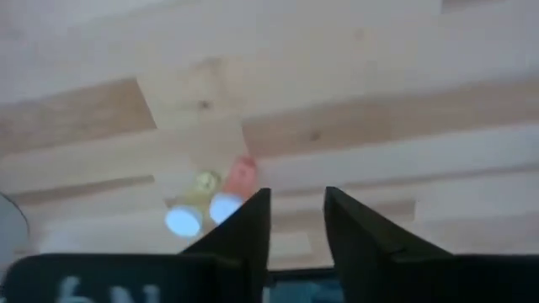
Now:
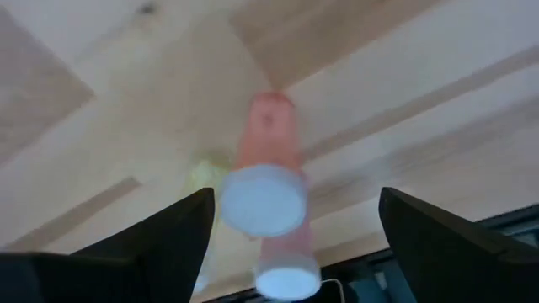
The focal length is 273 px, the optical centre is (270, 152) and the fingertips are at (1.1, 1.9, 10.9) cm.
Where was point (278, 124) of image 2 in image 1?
[247, 176]
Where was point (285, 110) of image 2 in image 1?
[253, 172]
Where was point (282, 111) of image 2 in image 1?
[251, 172]
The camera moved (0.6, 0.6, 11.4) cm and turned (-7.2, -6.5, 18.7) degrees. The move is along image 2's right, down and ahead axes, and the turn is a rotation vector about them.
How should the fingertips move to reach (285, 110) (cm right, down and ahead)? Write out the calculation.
In image 1: (253, 172)
Lens distortion: small
Corrected for the turn = (253, 172) rotated by (7.2, 6.5, -18.7) degrees = (285, 138)
Parallax in y = 138 - 110 = 28 px
Pixels from centre = 138 - 152 = -14 px
Depth = (focal length * move down - pixels from centre * move ahead) / parallax = (273 * 0.6 - (-14) * 11.4) / 28 = (163.8 - (-159.6)) / 28 = 323.4 / 28 = 11.5 cm
Right of the camera = (x - centre x) * depth / focal length = (285 - 270) * 11.5 / 273 = 0.6 cm
Down from the camera = (y - centre y) * depth / focal length = (110 - 152) * 11.5 / 273 = -1.8 cm
From the fingertips = (right, down, depth) - fingertips = (0.6, -1.8, 11.5) - (1.1, 1.9, 10.9) = (-0.5, -3.7, 0.6) cm
Is that point where the fingertips would close? no
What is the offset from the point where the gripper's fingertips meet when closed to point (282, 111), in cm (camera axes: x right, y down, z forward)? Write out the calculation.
In image 1: (251, 172)
Lens distortion: small
Corrected for the turn = (251, 172) rotated by (7.2, 6.5, -18.7) degrees = (283, 138)
Parallax in y = 138 - 111 = 27 px
Pixels from centre = 138 - 152 = -14 px
Depth = (focal length * move down - pixels from centre * move ahead) / parallax = (273 * 0.6 - (-14) * 11.4) / 27 = (163.8 - (-159.6)) / 27 = 323.4 / 27 = 12.0 cm
Right of the camera = (x - centre x) * depth / focal length = (282 - 270) * 12.0 / 273 = 0.5 cm
Down from the camera = (y - centre y) * depth / focal length = (111 - 152) * 12.0 / 273 = -1.8 cm
From the fingertips = (right, down, depth) - fingertips = (0.5, -1.8, 12.0) - (1.1, 1.9, 10.9) = (-0.6, -3.7, 1.1) cm
Is that point where the fingertips would close? no
